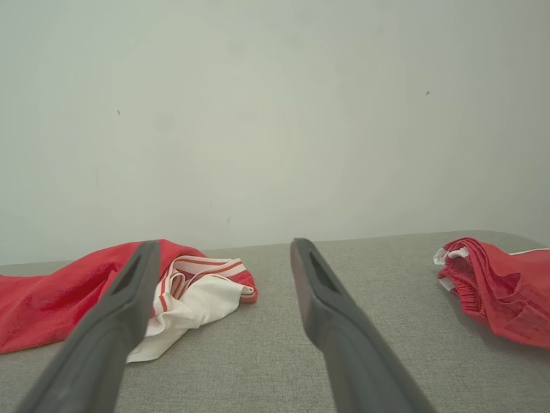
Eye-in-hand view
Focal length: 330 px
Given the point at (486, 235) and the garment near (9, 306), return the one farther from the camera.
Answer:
point at (486, 235)
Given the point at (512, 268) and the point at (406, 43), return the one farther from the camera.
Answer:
point at (406, 43)
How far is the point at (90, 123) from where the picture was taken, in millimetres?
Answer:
649
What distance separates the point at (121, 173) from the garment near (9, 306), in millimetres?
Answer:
391
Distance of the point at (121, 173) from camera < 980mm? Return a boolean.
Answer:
True
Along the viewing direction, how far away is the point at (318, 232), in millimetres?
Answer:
692
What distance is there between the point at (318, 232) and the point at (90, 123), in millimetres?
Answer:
520
